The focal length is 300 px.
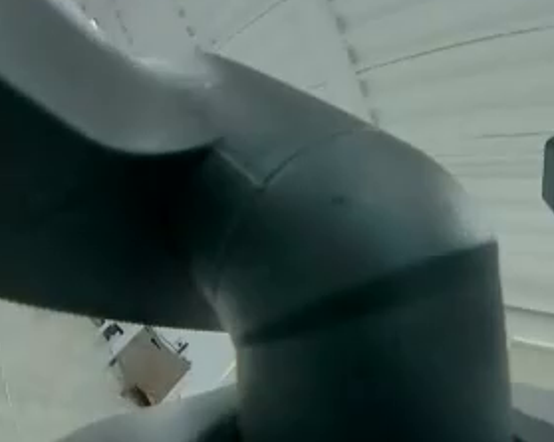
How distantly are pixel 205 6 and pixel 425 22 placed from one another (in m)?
2.186

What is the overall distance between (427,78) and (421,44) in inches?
8.35

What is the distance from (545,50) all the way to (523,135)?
512 millimetres

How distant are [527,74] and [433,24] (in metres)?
0.600

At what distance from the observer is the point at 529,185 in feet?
4.642

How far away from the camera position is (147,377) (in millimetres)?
3166

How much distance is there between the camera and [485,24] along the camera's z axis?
1123 millimetres

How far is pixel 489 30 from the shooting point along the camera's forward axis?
112.5 centimetres

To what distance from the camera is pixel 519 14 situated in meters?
0.962

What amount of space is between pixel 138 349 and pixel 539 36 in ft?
14.783

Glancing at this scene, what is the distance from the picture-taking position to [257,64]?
103.32 inches

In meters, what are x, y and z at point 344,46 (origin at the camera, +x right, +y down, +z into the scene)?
(0.403, -1.210, 1.860)

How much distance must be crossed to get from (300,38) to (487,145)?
1.572 metres

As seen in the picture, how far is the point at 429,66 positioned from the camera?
1.508m

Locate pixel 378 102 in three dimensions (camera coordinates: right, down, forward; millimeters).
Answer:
(680, -859, 1951)

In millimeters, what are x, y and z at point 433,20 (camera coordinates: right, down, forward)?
(801, -1149, 1323)

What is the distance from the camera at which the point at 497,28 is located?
1088mm

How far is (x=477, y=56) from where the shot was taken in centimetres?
125.3
